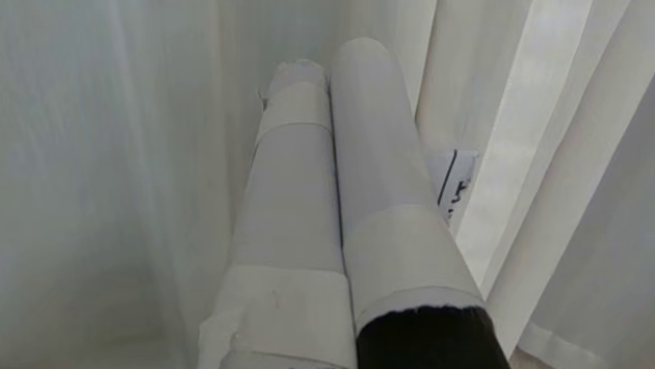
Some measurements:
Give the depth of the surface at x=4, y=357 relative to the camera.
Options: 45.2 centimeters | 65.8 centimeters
65.8 centimeters
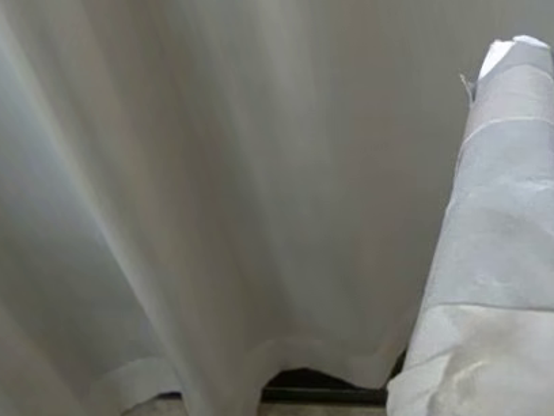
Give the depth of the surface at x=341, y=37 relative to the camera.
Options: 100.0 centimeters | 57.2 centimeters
57.2 centimeters
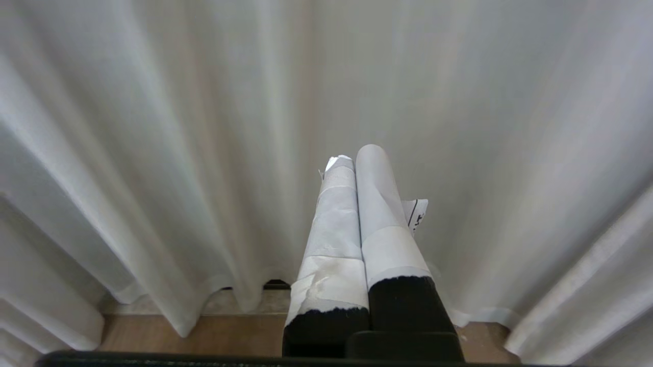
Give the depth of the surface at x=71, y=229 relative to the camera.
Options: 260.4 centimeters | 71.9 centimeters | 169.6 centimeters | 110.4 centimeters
71.9 centimeters
